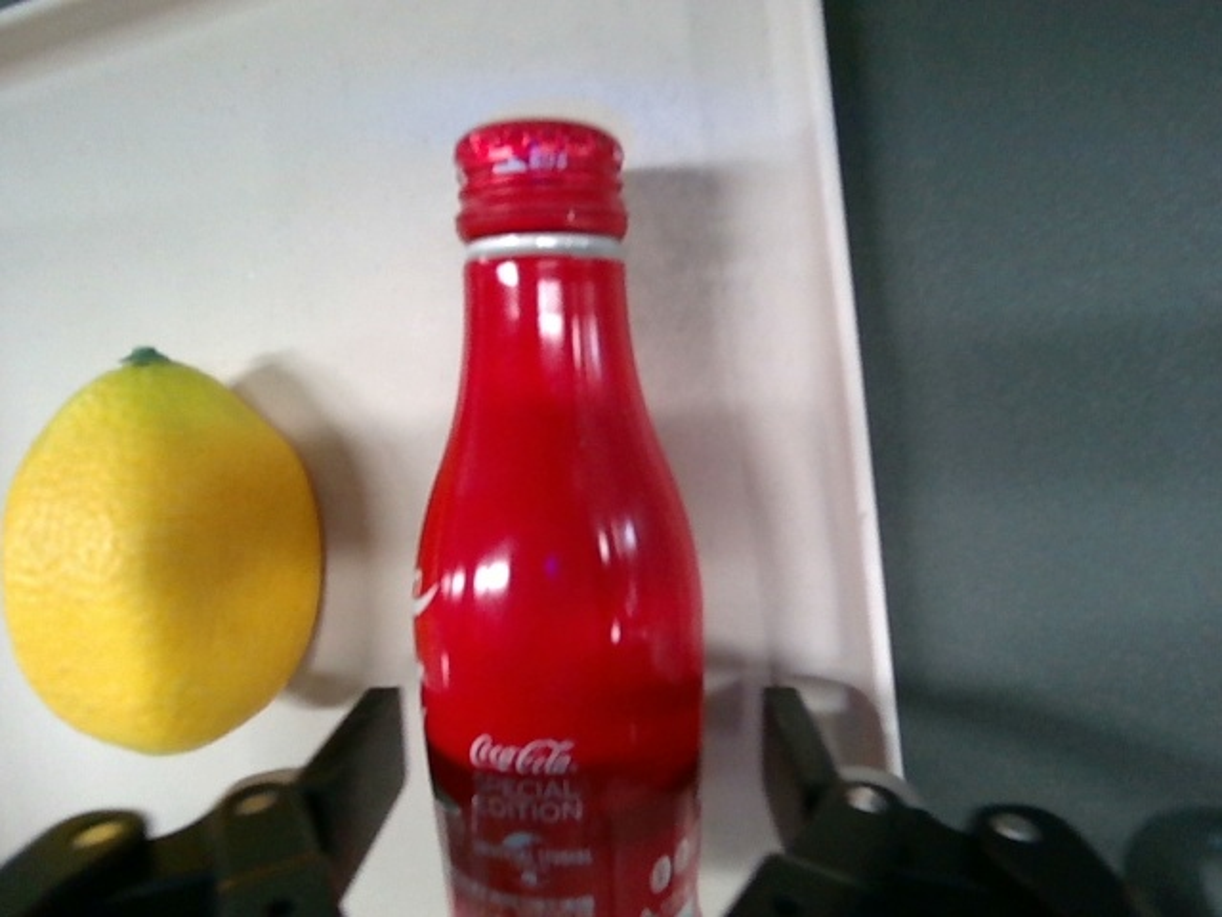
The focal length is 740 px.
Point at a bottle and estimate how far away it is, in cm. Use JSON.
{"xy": [558, 583], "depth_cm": 11.1}
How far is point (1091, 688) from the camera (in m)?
0.138
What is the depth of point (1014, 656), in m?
0.141
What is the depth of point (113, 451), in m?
0.131
